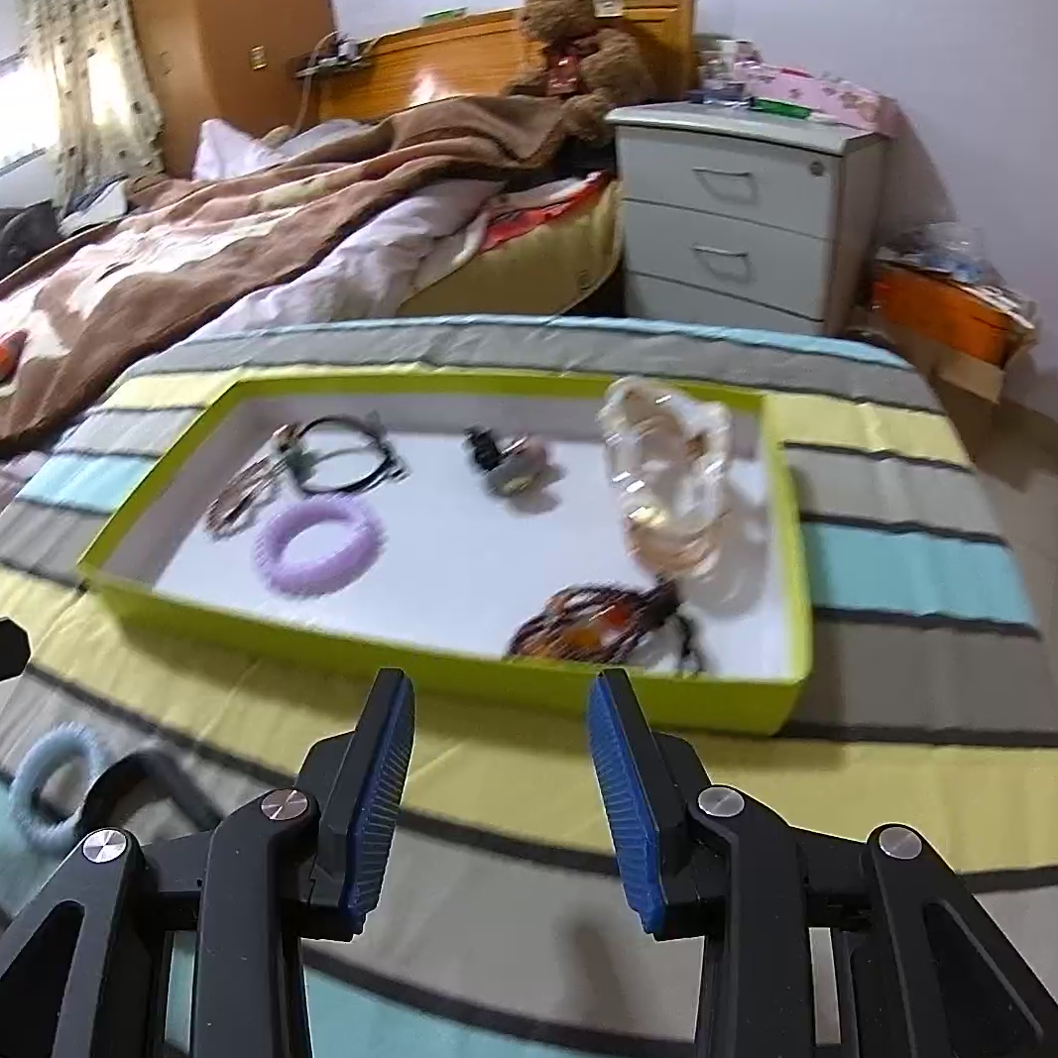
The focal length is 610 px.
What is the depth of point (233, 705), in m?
0.202
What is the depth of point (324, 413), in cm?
31.3
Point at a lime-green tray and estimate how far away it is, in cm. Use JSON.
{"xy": [167, 507], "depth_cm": 26.8}
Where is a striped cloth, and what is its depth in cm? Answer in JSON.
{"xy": [503, 1007], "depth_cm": 12.5}
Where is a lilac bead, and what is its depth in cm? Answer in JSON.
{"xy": [338, 569], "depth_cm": 23.5}
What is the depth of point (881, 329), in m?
0.903
